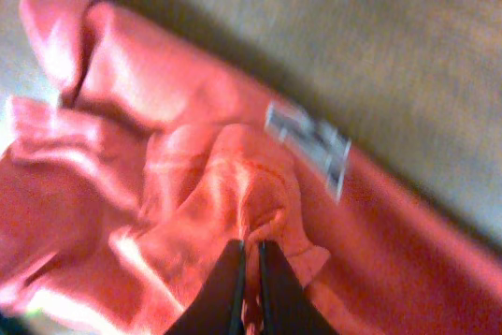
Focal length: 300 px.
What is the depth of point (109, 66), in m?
0.139
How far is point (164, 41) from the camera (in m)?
0.135
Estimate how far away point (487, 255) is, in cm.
11.2
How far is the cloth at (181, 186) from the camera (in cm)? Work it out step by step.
Actual size ≈ 21.9 cm
Edges: (9, 147), (496, 257)
Size in the image = sqrt((496 - 9)^2 + (257 - 147)^2) = 499 px
Distance from the camera = focal length * actual size / size in the image = 300 * 21.9 / 499 = 13.2 cm
